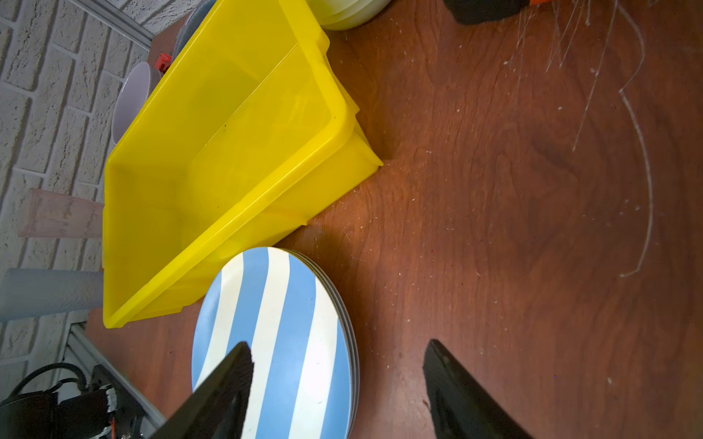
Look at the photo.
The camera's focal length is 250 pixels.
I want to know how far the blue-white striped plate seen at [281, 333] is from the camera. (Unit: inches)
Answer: Close to 9.6 in.
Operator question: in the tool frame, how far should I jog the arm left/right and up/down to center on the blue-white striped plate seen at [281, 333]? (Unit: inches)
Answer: It's 2.1 in to the left and 4.7 in down in the gripper's frame.
